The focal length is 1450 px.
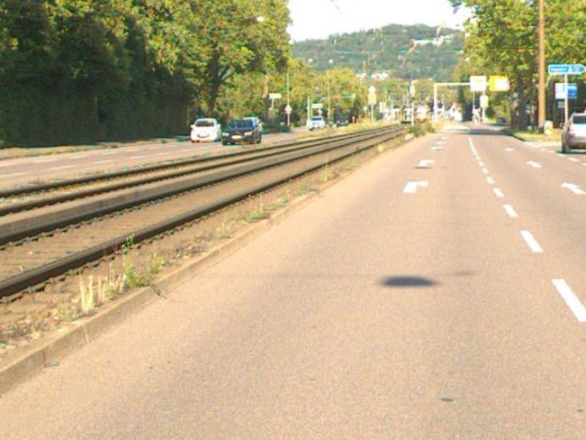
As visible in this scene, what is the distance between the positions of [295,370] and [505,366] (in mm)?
1263

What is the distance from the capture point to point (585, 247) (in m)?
16.7

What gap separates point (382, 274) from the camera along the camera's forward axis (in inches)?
551

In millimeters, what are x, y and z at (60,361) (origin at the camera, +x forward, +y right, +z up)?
(9156, -1372, -801)

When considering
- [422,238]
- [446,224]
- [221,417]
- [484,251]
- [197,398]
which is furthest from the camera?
[446,224]

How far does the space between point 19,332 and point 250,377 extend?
6.50 feet

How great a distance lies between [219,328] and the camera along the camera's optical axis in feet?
34.6

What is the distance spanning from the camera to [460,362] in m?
8.95

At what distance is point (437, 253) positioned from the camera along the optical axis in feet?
52.7

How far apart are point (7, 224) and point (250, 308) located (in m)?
8.32

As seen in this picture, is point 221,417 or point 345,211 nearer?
point 221,417

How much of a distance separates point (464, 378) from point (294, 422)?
1456 millimetres

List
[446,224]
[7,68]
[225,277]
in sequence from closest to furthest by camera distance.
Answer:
1. [225,277]
2. [446,224]
3. [7,68]

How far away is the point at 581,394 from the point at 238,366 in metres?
2.12

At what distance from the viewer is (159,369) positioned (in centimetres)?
887

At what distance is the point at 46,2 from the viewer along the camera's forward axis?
265 ft

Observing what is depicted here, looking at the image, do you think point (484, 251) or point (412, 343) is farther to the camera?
point (484, 251)

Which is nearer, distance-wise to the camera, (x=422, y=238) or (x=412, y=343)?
(x=412, y=343)

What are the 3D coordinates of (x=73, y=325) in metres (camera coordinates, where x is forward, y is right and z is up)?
(9.88, -1.40, -0.64)

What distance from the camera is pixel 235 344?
977 centimetres

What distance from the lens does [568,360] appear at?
8967mm

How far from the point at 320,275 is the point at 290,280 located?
56cm

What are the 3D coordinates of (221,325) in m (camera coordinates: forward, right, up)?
(10.66, -0.49, -0.72)
